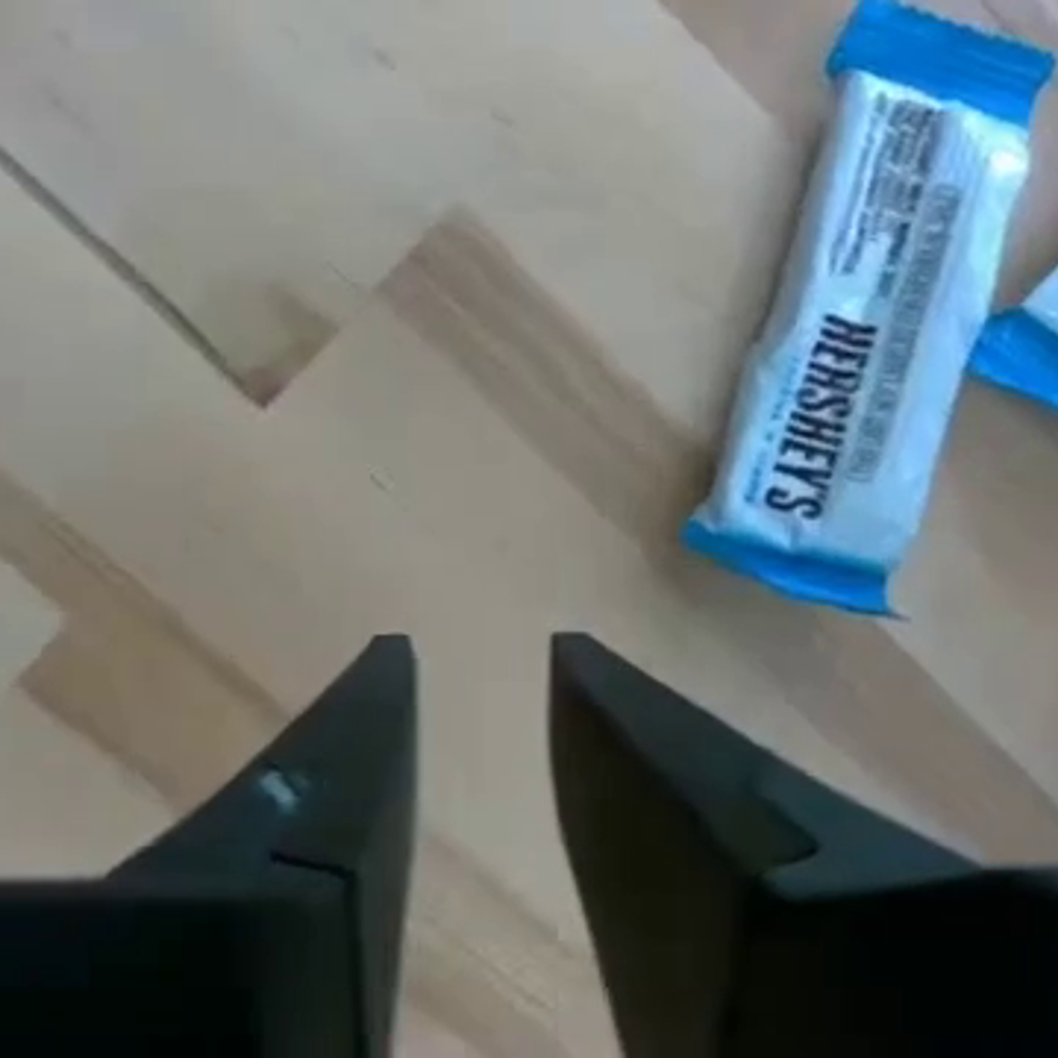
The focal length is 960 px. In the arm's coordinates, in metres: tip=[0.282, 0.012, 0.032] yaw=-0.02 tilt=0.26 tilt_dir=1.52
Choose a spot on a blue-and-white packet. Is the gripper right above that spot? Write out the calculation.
Blue-and-white packet: at (806, 518)
Going straight down, the gripper lands at: (479, 613)
Error right in the picture: about 0.050 m
Error up in the picture: about 0.016 m
Picture right, in the arm's axes = (cos(yaw), sin(yaw)) = (cos(-0.02), sin(-0.02)) = (1.000, -0.020)
Picture up, in the arm's axes = (-sin(yaw), cos(yaw)) = (0.020, 1.000)
Move = error right * picture right + error up * picture up = 0.050 * (1.000, -0.020) + 0.016 * (0.020, 1.000) = (0.050, 0.015) m
Goal = tip + move = (0.282, 0.012) + (0.050, 0.015) = (0.332, 0.027) m
Distance to move = sqrt(0.050^2 + 0.015^2) = 0.052 m
Lined up (within 0.02 m)? 0.052 >= 0.02, so no
